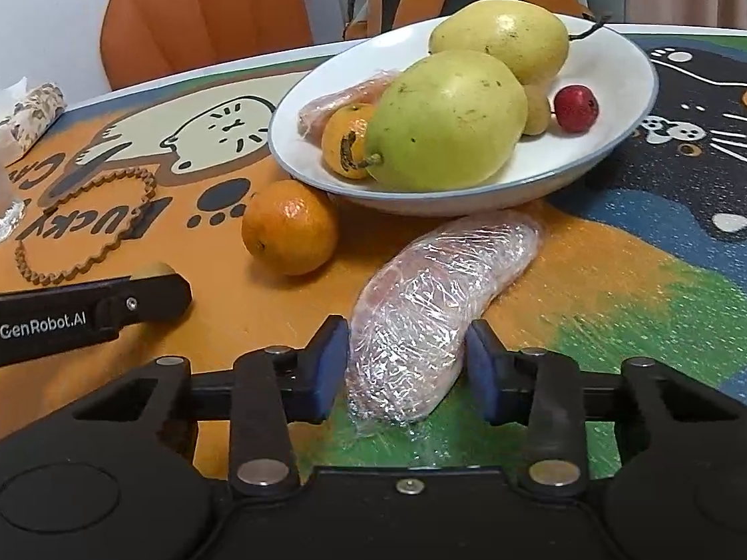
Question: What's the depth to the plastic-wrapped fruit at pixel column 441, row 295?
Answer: The camera sees the plastic-wrapped fruit at pixel column 441, row 295 at a depth of 15.1 cm.

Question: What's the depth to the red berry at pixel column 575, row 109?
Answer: The camera sees the red berry at pixel column 575, row 109 at a depth of 23.7 cm.

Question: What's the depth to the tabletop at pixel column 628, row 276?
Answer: The camera sees the tabletop at pixel column 628, row 276 at a depth of 18.0 cm.

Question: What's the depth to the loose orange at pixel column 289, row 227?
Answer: The camera sees the loose orange at pixel column 289, row 227 at a depth of 19.8 cm.

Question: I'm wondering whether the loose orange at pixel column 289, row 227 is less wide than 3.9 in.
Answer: yes

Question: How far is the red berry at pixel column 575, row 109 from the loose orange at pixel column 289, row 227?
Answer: The red berry at pixel column 575, row 109 and the loose orange at pixel column 289, row 227 are 14.9 cm apart.

